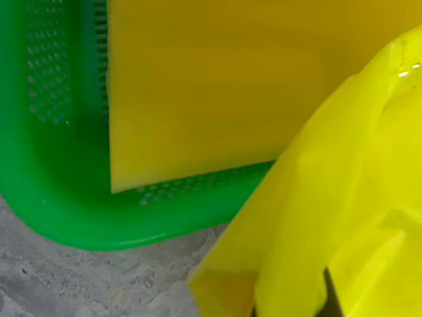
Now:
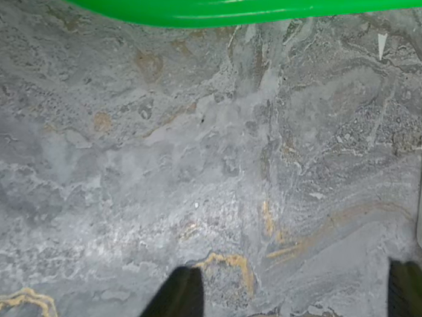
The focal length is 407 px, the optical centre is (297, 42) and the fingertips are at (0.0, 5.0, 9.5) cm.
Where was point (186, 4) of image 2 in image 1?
[133, 234]
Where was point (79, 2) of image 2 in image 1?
[67, 243]
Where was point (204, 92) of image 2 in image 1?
[193, 261]
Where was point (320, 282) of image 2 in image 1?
out of view
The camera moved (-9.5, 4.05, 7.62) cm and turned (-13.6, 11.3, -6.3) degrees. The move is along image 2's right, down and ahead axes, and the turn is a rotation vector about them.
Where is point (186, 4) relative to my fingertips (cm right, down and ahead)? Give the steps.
In image 1: (133, 234)
Lens distortion: small
Without the rotation = (133, 234) rotated by (13.6, -11.3, 6.3) degrees = (32, 116)
Shift in x = 32 − 186 = -154 px
Pixels from centre = 32 − 297 = -265 px
Depth = (focal length × move right − pixels from centre × move ahead) / shift = (407 × (-9.5) − (-265) × 7.62) / (-154) = (-3866.5 − (-2019.3)) / (-154) = -1847.2 / (-154) = 12.0 cm
Right of the camera = (x − centre x) × depth / focal length = (186 − 297) × 12.0 / 407 = -3.3 cm
Down from the camera = (y − centre y) × depth / focal length = (4 − 42) × 12.0 / 407 = -1.1 cm
Offset = (right, down, depth) − fingertips = (-3.3, -1.1, 12.0) − (0.0, 5.0, 9.5) = (-3.3, -6.1, 2.5) cm
Between the fingers? no
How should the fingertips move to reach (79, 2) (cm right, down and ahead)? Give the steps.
In image 1: (67, 243)
Lens distortion: small, but non-square pixels can throw off triangulation
Depth ≈ 10.5 cm
Right of the camera = (x − centre x) × depth / focal length = (79 − 297) × 10.5 / 407 = -5.6 cm
Down from the camera = (y − centre y) × depth / focal length = (2 − 42) × 10.5 / 407 = -1.0 cm
Offset = (right, down, depth) − fingertips = (-5.6, -1.0, 10.5) − (0.0, 5.0, 9.5) = (-5.6, -6.0, 1.0) cm
Between the fingers? no
